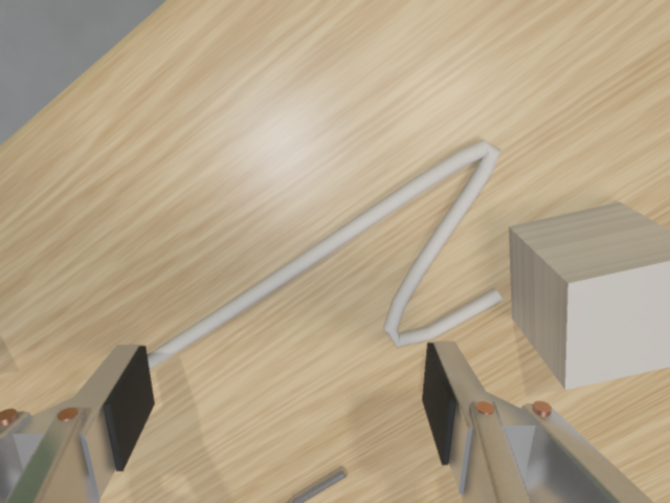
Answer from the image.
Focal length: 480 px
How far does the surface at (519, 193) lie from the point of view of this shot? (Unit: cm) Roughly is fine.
17 centimetres
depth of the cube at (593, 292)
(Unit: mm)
140 millimetres
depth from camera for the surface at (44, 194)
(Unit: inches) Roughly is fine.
6 inches
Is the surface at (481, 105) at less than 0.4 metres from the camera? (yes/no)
yes
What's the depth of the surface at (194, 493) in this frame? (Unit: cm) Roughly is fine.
22 centimetres
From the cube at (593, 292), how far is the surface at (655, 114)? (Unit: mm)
69 millimetres
